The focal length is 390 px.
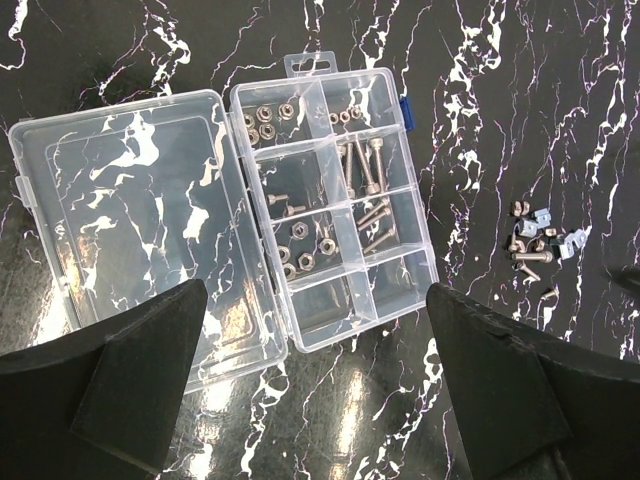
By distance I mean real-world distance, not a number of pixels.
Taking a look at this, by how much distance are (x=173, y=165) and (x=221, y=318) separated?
4.76 inches

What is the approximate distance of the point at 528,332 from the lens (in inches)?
3.79

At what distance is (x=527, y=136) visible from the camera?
423mm

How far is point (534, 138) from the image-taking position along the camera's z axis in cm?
42.7

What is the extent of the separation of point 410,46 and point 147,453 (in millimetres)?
382

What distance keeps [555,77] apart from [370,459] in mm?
454

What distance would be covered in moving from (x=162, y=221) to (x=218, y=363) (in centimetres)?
11.6

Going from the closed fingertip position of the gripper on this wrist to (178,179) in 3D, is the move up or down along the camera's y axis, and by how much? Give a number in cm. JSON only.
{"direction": "up", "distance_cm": 6.7}

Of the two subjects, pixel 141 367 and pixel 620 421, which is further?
pixel 141 367

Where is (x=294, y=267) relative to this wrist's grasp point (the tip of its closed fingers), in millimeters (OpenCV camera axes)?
(-20, 0, 167)

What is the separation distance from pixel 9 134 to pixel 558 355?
12.13 inches

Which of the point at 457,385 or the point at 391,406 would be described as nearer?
the point at 457,385

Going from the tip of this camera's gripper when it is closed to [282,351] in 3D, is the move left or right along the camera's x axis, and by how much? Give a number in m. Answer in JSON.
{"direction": "left", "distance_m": 0.028}

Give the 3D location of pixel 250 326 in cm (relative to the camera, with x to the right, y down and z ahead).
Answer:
(-5.6, 6.6, 30.9)

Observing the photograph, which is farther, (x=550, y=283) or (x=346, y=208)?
(x=550, y=283)

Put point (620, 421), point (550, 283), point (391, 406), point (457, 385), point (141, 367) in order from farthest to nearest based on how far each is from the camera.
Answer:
1. point (550, 283)
2. point (391, 406)
3. point (457, 385)
4. point (141, 367)
5. point (620, 421)

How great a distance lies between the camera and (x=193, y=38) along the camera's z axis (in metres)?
0.293

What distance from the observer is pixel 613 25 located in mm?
478

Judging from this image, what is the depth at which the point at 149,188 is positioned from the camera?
0.924ft

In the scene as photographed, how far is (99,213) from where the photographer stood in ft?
0.885

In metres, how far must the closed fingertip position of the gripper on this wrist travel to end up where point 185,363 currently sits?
0.052

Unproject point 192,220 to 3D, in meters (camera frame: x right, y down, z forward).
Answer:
(-0.097, -0.017, 0.293)

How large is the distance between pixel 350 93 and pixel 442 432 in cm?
33.3

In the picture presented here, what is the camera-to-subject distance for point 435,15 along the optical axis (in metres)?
0.377

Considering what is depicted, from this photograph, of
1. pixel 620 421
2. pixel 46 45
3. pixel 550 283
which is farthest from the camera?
pixel 550 283

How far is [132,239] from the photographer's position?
0.911 feet

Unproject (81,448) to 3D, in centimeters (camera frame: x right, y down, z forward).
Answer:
(-4.6, 3.9, 7.3)
